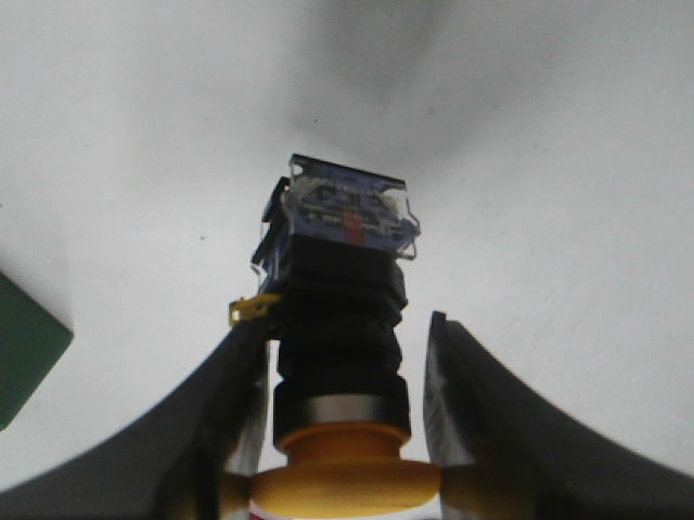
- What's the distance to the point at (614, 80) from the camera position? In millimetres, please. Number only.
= 163
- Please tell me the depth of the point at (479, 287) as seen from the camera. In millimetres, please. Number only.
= 203
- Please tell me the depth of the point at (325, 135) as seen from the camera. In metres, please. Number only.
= 0.178
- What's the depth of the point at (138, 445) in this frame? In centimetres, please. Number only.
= 7.0
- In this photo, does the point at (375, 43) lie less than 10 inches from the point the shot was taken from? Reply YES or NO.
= YES
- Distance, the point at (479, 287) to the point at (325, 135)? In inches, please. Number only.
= 3.2
